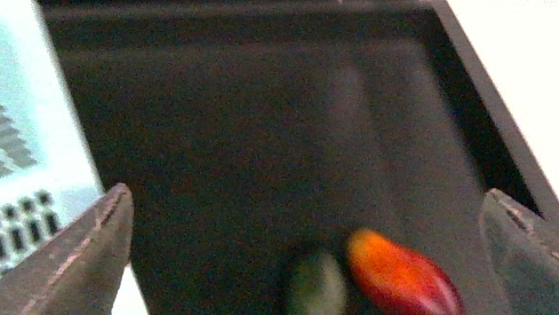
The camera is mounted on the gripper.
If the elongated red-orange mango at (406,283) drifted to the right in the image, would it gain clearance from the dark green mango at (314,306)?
yes
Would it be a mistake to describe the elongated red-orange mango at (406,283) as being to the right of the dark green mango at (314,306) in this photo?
no
